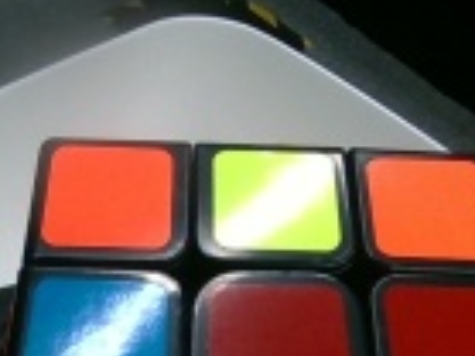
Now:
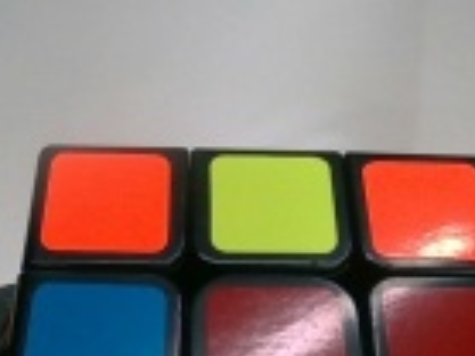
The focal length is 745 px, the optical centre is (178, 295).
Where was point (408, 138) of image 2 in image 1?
hidden
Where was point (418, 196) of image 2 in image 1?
moved
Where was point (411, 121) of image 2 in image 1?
hidden
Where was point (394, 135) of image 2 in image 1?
hidden
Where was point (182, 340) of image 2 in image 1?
moved
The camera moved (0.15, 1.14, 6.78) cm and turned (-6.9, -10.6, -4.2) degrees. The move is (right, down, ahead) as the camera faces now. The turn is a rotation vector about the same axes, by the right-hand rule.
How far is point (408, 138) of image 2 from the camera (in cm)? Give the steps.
In image 1: hidden, so can't triangulate
Estimated depth ≈ 29.0 cm
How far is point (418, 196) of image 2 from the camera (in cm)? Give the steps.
In image 1: it moved, so can't triangulate
Estimated depth ≈ 9.4 cm
